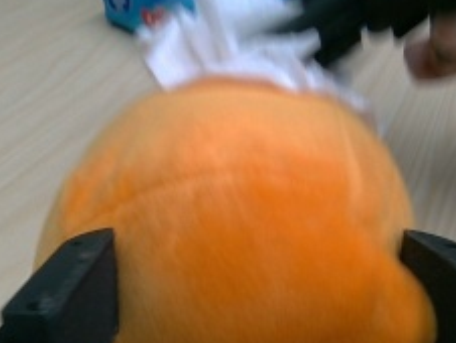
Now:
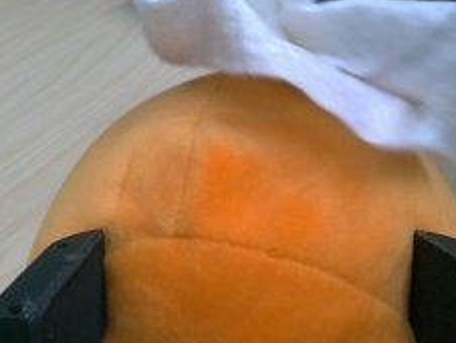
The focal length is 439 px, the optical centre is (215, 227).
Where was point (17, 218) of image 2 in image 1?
out of view
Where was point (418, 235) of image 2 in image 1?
on the gripper
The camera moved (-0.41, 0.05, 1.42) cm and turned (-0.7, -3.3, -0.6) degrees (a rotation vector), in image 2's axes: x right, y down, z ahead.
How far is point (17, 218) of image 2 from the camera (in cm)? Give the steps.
Match in image 1: out of view, so can't triangulate
Depth: about 22.1 cm
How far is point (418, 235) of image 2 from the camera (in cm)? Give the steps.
Match in image 1: it moves with the camera, so can't triangulate
Depth: about 8.9 cm
